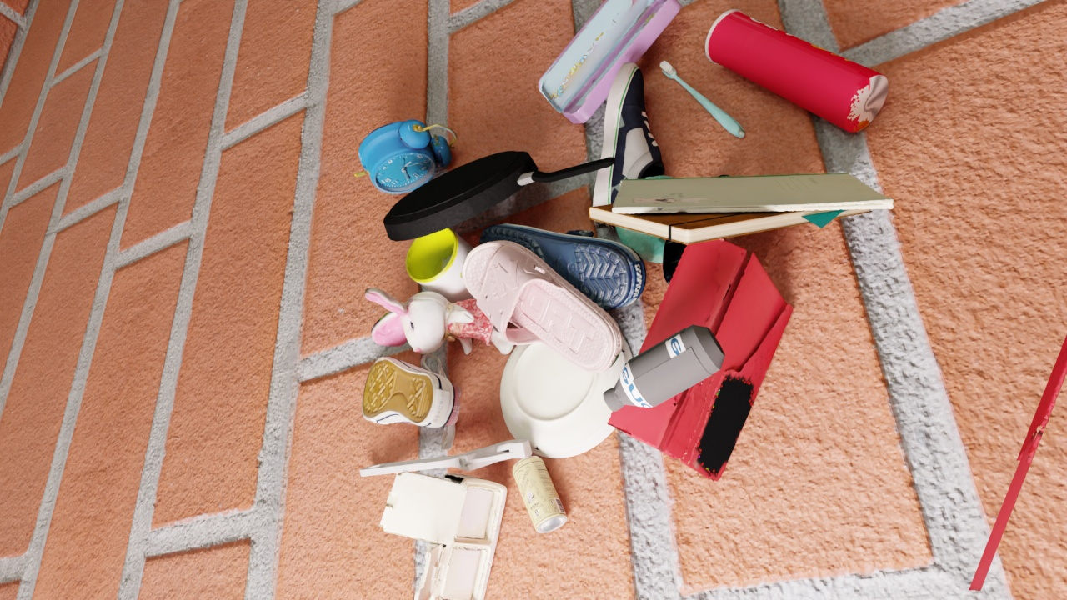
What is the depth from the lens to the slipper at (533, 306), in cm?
89.0
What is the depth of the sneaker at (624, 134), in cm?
97.9
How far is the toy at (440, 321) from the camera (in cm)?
99.0
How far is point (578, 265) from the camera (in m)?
0.900
